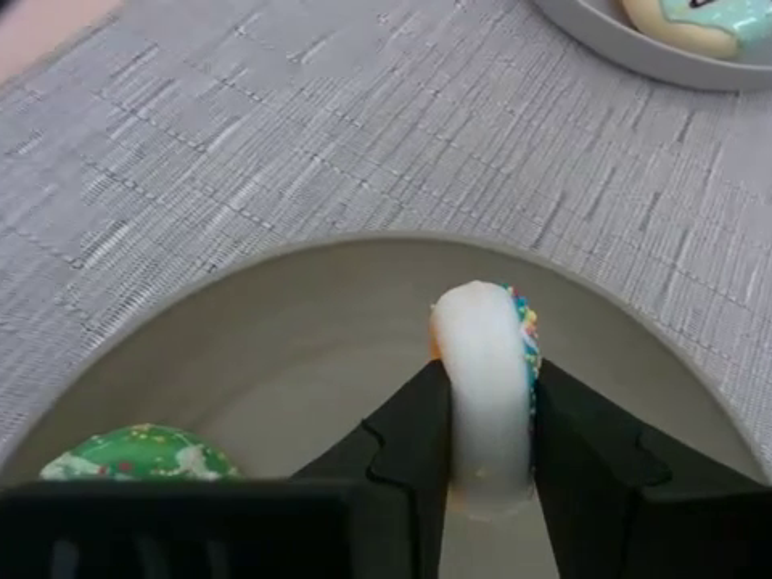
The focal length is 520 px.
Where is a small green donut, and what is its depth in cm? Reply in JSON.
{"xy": [142, 454], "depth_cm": 11.7}
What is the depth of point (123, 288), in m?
0.156
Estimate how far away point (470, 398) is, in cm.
9.0
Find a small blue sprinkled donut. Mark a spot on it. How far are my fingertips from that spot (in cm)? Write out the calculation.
Where the fingertips would meet: pixel (492, 386), depth ≈ 11.0 cm
Small blue sprinkled donut: pixel (483, 378), depth ≈ 9.0 cm
Forward = object depth − fingertip depth = 9.0 − 11.0 = -2.0 cm
Right of the fingertips ≈ -0.3 cm
Down from the fingertips ≈ -0.5 cm
Straight-line distance = √(forward² + right² + down²) = √((-2.0)² + (-0.3)² + (-0.5)²) = 2.1 cm
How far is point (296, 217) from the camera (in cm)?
17.7
